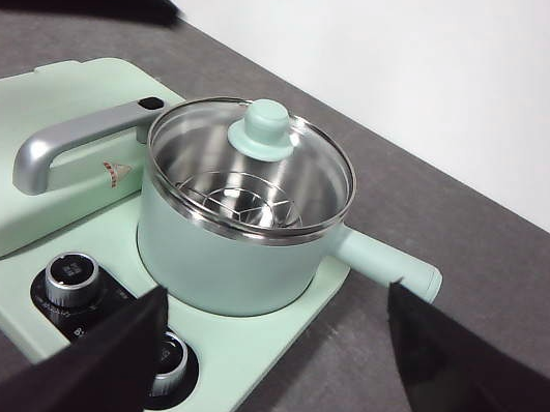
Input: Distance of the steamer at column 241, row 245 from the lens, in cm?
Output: ~29.6 cm
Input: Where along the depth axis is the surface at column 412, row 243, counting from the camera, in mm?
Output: ~554 mm
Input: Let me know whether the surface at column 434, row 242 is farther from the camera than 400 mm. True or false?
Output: True
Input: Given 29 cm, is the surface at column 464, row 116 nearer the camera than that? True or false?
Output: False
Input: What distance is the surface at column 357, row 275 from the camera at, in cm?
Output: ~49.0 cm
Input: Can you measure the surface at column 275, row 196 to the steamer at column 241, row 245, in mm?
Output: ~116 mm
